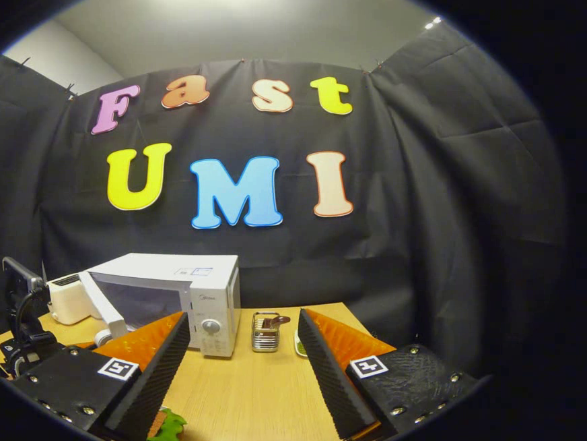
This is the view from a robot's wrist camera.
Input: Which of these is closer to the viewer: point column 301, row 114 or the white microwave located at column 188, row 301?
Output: white microwave located at column 188, row 301
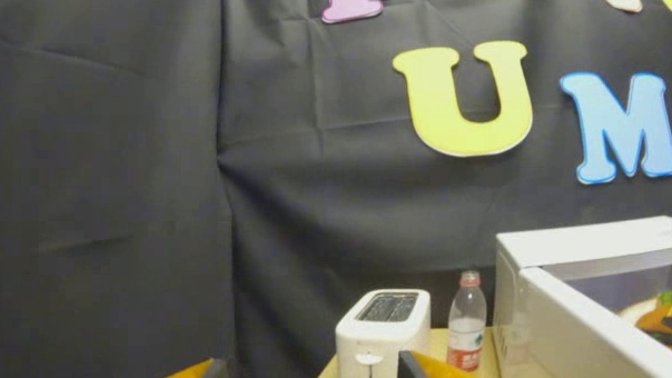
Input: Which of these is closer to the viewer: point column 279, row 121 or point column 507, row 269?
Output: point column 507, row 269
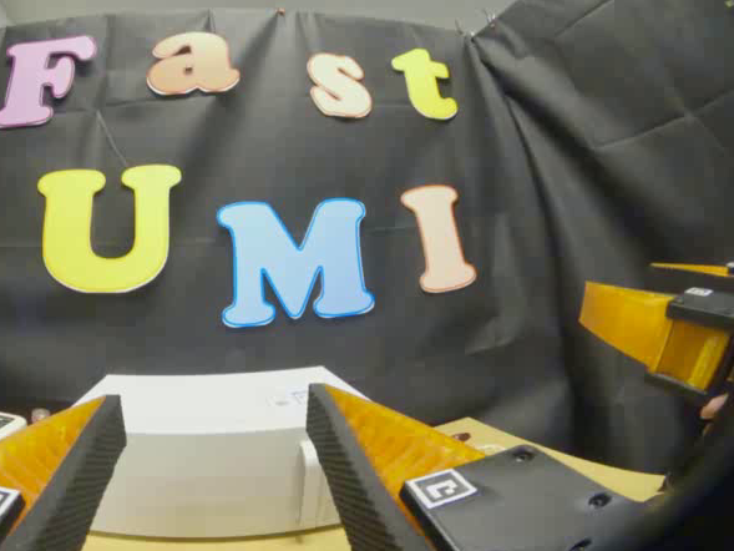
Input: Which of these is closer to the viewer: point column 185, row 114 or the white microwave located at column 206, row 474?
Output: white microwave located at column 206, row 474
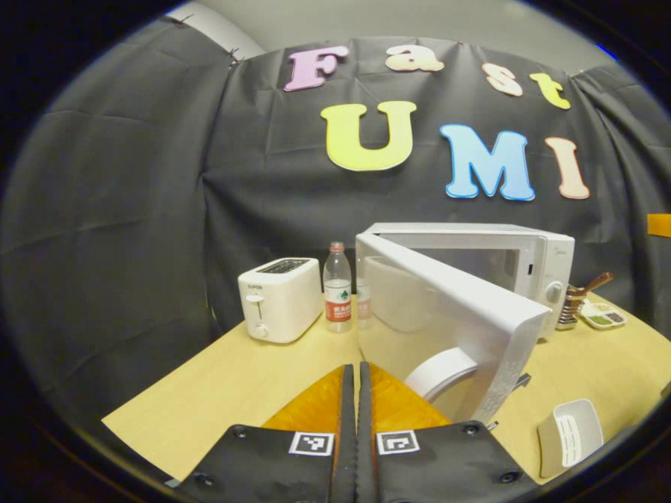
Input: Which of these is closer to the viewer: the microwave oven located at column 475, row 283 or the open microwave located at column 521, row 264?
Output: microwave oven
